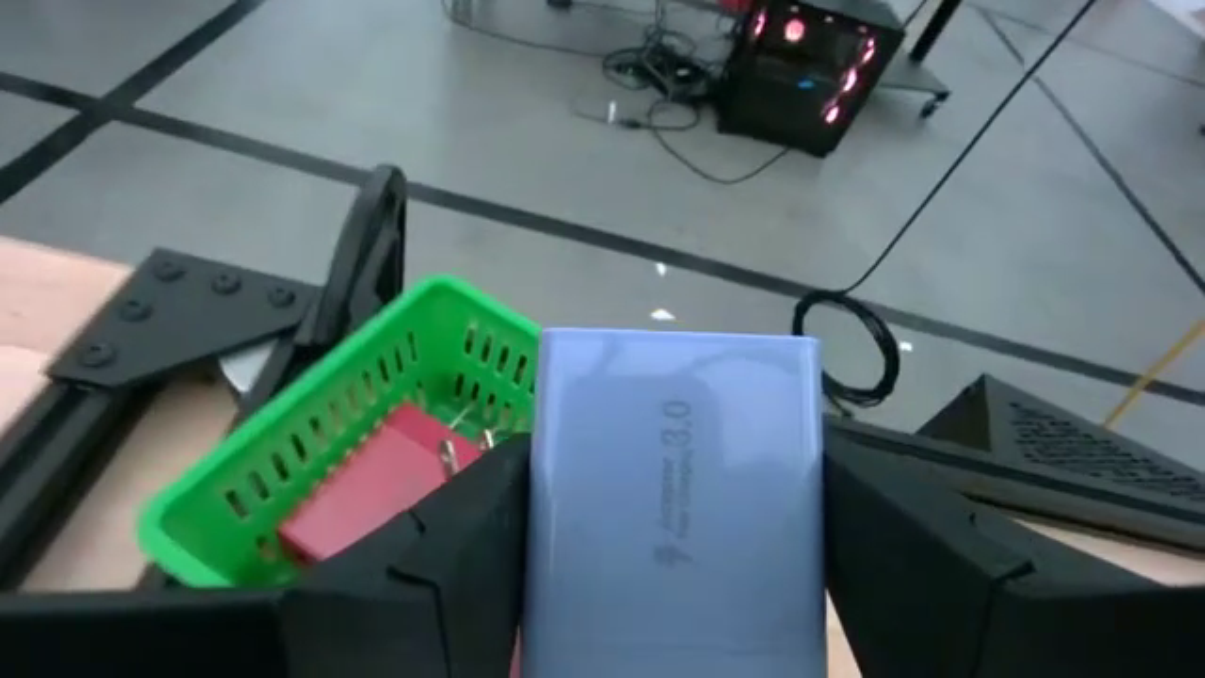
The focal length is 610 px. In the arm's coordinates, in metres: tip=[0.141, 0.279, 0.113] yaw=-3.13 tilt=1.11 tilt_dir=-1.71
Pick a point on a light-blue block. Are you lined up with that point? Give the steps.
Light-blue block: pixel (676, 473)
Where the gripper would land if lowered vertically: (663, 452)
Offset right in the image ≈ -0.004 m
Offset up in the image ≈ -0.013 m
Image right, in the arm's axes = (cos(yaw), sin(yaw)) = (cos(-3.13), sin(-3.13)) = (-1.000, -0.012)
Image up, in the arm's axes = (-sin(yaw), cos(yaw)) = (0.012, -1.000)
Move = offset right · image right + offset up · image up = -0.004 · (-1.000, -0.012) + (-0.013) · (0.012, -1.000) = (0.004, 0.013) m
Target = tip + move = (0.141, 0.279) + (0.004, 0.013) = (0.145, 0.292) m
Length of the move = √(0.004² + 0.013²) = 0.014 m
Lined up (within 0.02 m)? 0.014 < 0.02, so yes
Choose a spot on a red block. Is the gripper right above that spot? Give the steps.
Red block: pixel (368, 488)
Where the gripper would land if lowered vertically: (663, 452)
Offset right in the image ≈ -0.058 m
Offset up in the image ≈ 0.031 m (as if seen from straight overhead; perspective puts the point's pixel below the landing spot)
Image right, in the arm's axes = (cos(yaw), sin(yaw)) = (cos(-3.13), sin(-3.13)) = (-1.000, -0.012)
Image up, in the arm's axes = (-sin(yaw), cos(yaw)) = (0.012, -1.000)
Move = offset right · image right + offset up · image up = -0.058 · (-1.000, -0.012) + 0.031 · (0.012, -1.000) = (0.058, -0.030) m
Target = tip + move = (0.141, 0.279) + (0.058, -0.030) = (0.199, 0.249) m
Length of the move = √(0.058² + (-0.030)²) = 0.065 m
Lined up (within 0.02 m)? 0.065 ≥ 0.02, so no
